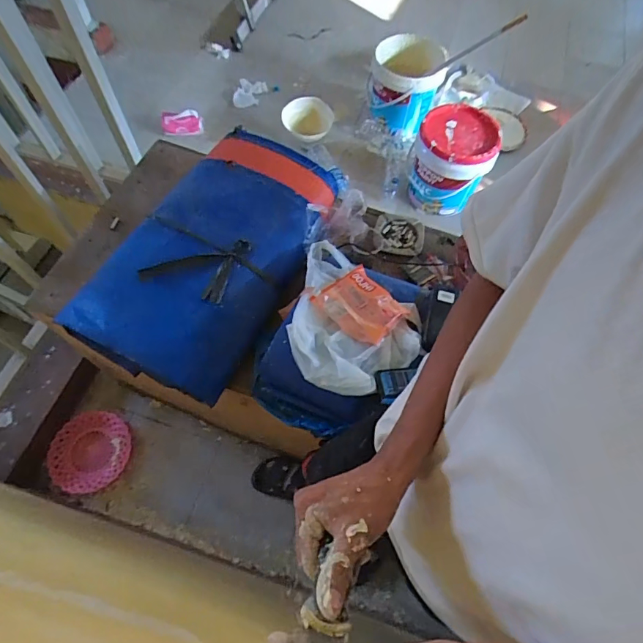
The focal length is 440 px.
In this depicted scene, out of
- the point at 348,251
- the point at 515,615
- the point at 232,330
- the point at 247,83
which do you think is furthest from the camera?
the point at 247,83

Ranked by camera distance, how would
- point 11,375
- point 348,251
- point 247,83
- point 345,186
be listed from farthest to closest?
1. point 247,83
2. point 345,186
3. point 11,375
4. point 348,251

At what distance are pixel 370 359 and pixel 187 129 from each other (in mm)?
1414

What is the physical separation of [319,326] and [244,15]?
1.94 meters

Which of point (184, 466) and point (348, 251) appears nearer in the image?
point (348, 251)

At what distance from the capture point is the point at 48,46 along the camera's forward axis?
6.487ft

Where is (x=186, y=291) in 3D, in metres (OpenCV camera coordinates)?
(-0.249, -0.055, 0.820)

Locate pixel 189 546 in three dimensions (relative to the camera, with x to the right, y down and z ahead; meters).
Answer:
(-0.350, 0.596, 1.178)

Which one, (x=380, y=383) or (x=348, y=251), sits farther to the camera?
(x=348, y=251)

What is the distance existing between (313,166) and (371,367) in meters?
0.45

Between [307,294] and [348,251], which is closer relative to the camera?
[307,294]

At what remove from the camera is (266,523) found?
1207mm

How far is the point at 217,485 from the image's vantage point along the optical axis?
48.72 inches

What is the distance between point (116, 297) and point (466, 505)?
2.391 feet

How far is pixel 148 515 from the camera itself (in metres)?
1.21

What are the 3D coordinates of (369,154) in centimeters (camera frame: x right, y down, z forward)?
(19.3, -67.3, 179.0)

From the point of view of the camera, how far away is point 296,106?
1694 mm

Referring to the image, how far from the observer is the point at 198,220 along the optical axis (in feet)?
3.02

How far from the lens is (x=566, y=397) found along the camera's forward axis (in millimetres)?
234

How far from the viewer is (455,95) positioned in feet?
6.84

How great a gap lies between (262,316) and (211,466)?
0.61 m

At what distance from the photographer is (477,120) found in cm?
157.3

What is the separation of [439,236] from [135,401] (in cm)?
99.2
